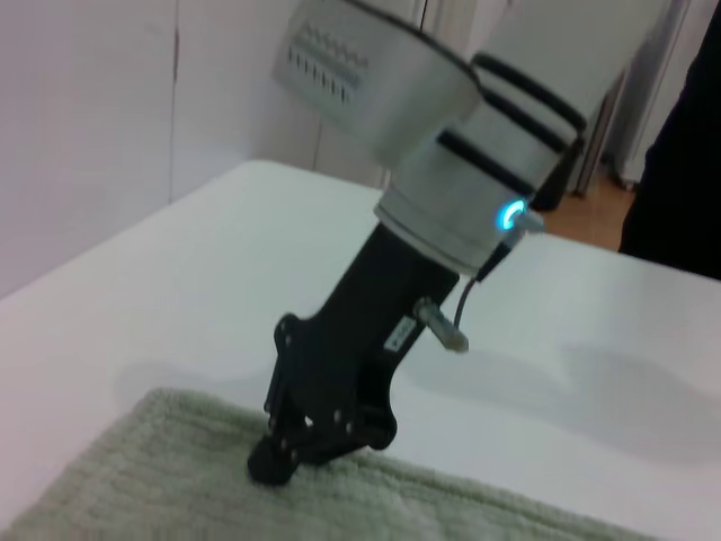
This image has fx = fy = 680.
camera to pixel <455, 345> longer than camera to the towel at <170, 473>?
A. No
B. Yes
A
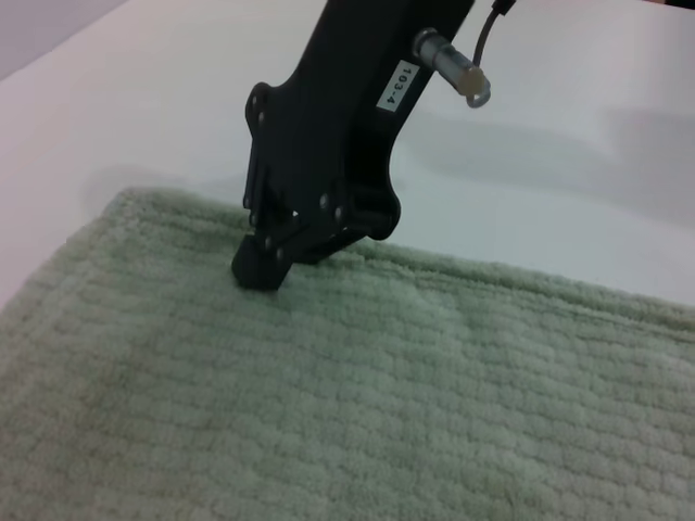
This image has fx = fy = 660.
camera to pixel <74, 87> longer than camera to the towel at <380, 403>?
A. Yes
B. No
A
